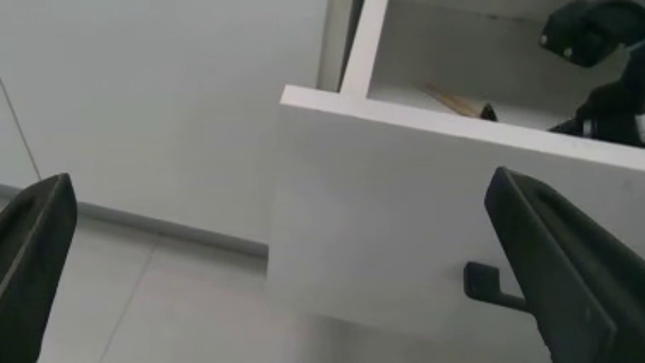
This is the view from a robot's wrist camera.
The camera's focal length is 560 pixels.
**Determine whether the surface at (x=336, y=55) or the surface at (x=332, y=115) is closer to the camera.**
surface at (x=332, y=115)

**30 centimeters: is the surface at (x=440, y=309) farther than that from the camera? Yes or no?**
yes

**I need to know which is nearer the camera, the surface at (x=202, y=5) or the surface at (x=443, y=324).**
surface at (x=443, y=324)

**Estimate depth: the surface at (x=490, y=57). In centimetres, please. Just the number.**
68.3

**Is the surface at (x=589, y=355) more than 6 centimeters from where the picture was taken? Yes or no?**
yes

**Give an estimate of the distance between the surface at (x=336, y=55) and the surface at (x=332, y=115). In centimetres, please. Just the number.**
26.0

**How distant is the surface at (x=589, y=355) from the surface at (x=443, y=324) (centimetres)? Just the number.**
36.3

